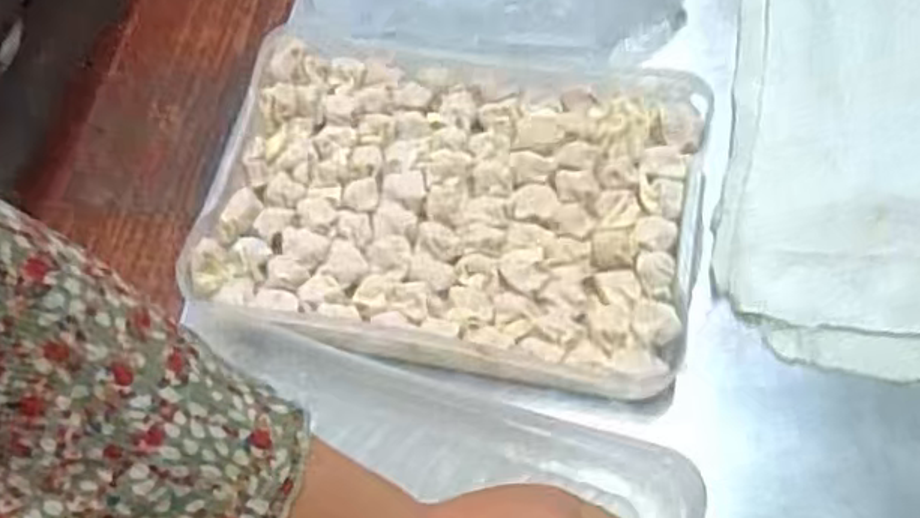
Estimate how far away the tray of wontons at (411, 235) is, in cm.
57.1
